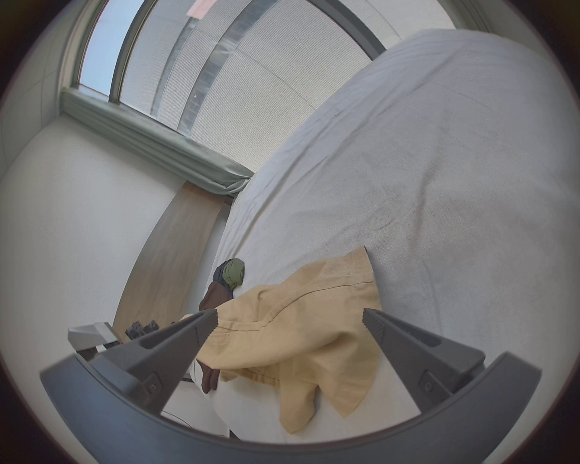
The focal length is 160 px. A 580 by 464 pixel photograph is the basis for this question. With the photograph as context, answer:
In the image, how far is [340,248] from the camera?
0.255m

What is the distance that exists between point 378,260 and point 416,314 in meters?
0.085

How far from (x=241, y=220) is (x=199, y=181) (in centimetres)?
68.9

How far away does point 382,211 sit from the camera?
21.7cm

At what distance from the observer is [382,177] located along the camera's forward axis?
24.1cm

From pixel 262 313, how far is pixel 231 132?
1.300 meters

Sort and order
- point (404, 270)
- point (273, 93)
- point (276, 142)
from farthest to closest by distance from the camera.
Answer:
point (276, 142) → point (273, 93) → point (404, 270)

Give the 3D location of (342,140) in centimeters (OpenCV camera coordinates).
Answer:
(14.9, -26.3, 39.7)

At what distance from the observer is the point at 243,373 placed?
0.217 meters

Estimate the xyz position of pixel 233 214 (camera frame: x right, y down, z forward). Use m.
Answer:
(-0.433, -0.129, 1.142)

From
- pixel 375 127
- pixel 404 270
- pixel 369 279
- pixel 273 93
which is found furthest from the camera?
pixel 273 93

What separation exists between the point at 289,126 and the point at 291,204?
914 mm

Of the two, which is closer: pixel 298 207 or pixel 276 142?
pixel 298 207

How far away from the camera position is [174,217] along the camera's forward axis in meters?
1.005

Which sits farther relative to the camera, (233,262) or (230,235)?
(230,235)

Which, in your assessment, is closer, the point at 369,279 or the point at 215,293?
the point at 369,279

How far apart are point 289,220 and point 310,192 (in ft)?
0.311

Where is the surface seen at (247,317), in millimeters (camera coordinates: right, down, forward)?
(-80, 158, 263)

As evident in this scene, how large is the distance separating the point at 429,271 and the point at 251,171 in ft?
4.593

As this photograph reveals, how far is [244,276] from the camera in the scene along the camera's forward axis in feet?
1.706

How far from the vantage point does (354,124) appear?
38.2cm

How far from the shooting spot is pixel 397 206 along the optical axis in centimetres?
20.0

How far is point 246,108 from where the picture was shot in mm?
934
